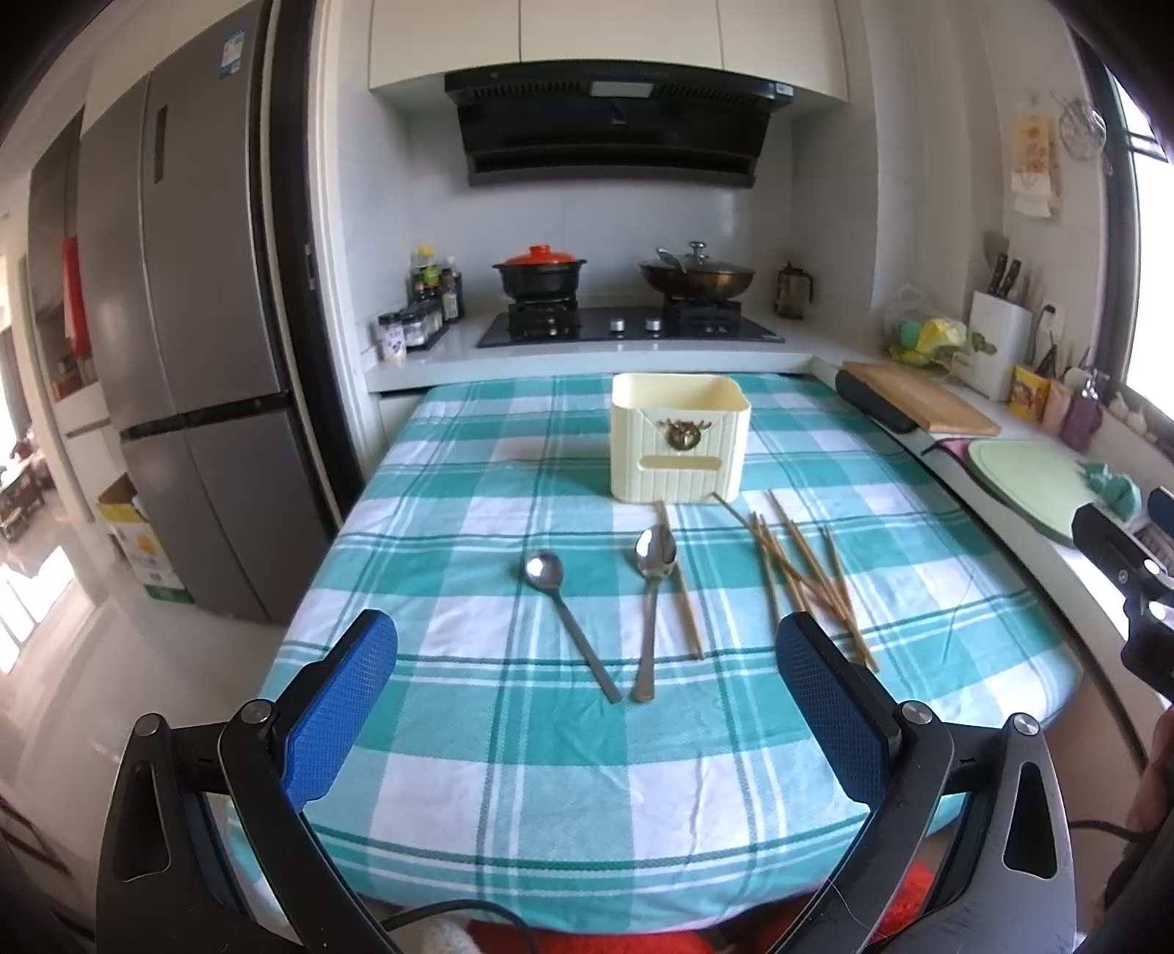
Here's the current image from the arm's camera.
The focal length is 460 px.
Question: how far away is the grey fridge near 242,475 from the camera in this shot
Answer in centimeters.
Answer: 94.8 centimeters

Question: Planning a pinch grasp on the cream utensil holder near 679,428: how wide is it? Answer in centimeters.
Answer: 15.7 centimeters

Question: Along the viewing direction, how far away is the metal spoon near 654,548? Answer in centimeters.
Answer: 45.7 centimeters

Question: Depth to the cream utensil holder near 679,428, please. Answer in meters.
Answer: 0.492 meters

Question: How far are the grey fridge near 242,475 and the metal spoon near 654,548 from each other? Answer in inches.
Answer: 42.9 inches

